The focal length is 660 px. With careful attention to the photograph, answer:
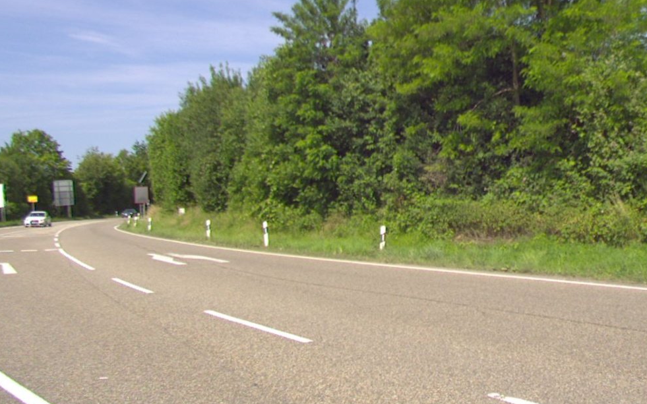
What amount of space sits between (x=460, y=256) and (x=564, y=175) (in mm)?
4496

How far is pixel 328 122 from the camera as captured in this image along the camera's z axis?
26.5m

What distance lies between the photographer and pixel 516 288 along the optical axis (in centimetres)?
1175

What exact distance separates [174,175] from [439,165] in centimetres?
3480

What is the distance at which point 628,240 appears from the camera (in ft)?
48.5

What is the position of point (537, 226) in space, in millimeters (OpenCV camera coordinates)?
(5893, 651, 17518)

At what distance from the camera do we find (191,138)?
46.0m

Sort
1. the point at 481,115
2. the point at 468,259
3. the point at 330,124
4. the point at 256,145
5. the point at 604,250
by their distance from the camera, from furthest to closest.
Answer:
1. the point at 256,145
2. the point at 330,124
3. the point at 481,115
4. the point at 468,259
5. the point at 604,250

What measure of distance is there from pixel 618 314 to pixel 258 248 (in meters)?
18.9

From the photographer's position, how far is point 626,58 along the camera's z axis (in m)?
17.4

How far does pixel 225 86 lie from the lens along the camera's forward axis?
44208mm

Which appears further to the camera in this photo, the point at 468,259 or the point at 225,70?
the point at 225,70

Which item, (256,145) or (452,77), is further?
(256,145)

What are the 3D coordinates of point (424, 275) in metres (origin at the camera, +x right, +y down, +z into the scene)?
(2.25, 1.60, 14.46)

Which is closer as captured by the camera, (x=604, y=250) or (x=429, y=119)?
(x=604, y=250)

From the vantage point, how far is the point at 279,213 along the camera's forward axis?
30979 millimetres

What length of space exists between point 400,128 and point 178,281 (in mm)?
11506

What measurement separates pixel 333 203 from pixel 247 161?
9064mm

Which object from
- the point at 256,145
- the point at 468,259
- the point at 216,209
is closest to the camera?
the point at 468,259

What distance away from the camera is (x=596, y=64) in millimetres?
17732

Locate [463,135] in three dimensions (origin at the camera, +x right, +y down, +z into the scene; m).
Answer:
(4.60, -2.14, 21.18)

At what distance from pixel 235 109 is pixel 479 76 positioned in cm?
1932

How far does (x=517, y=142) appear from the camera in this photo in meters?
19.7
